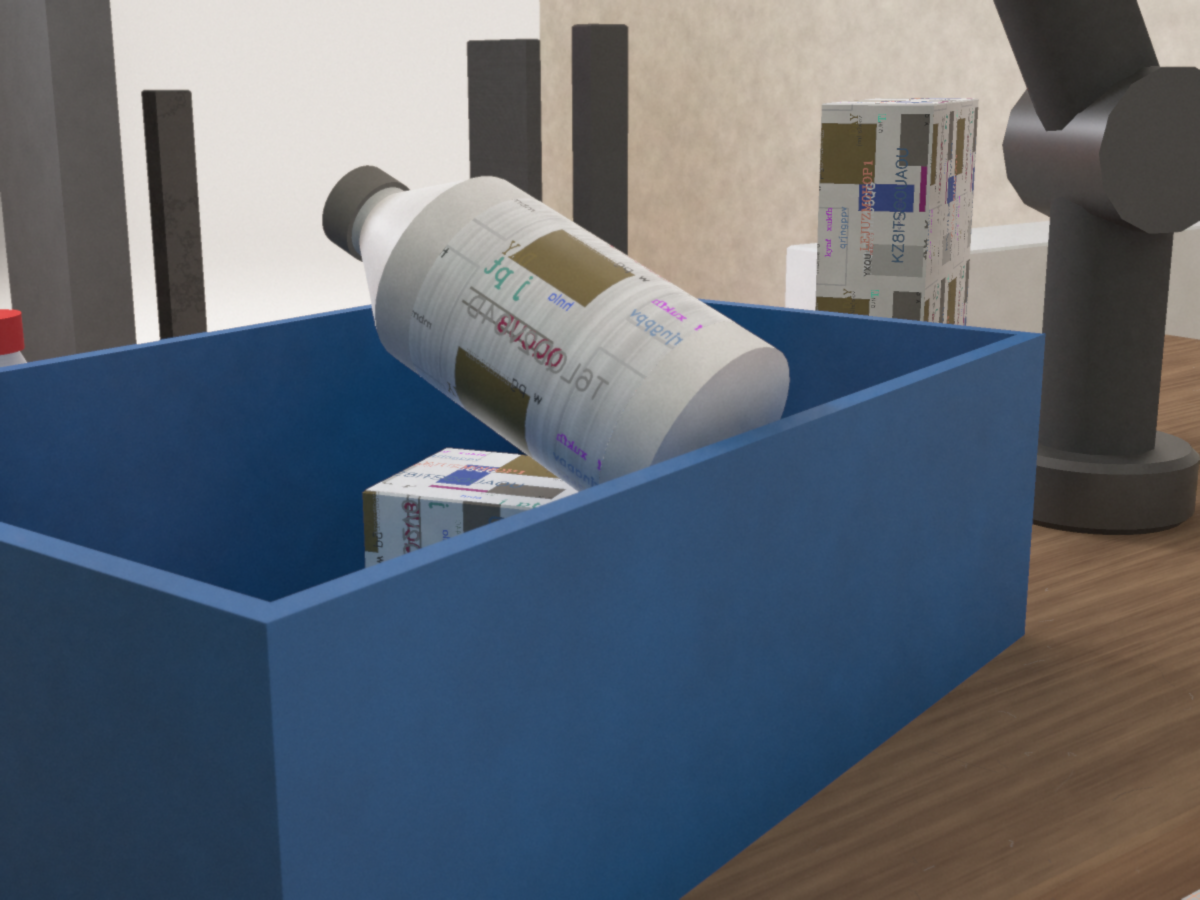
Prompt: How far away from the viewer does the spot at x=1153, y=12 sit? Measure in m.
Response: 3.600

Prompt: How far away from the viewer does the bottle near x=549, y=327 sit? Measure in m.
Response: 0.436

Prompt: How far away from the viewer does the spot at x=186, y=325 sit? Measure in m.
Response: 2.934

Prompt: How far away from the viewer does the spot at x=703, y=522 sit? Measure in m.
Response: 0.390

Prompt: How far away from the viewer does the spot at x=1015, y=178 sit? Measure in m.
Response: 0.751

Prompt: How far away from the viewer does the spot at x=30, y=681 sit? Measure in m.
Response: 0.326

